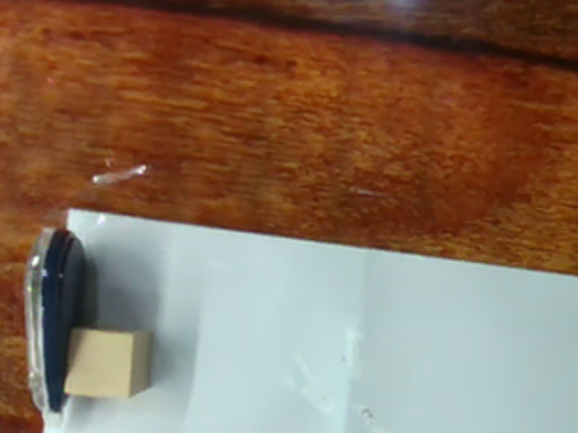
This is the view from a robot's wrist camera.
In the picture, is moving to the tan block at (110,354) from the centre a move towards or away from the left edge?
Towards
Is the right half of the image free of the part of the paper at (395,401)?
No
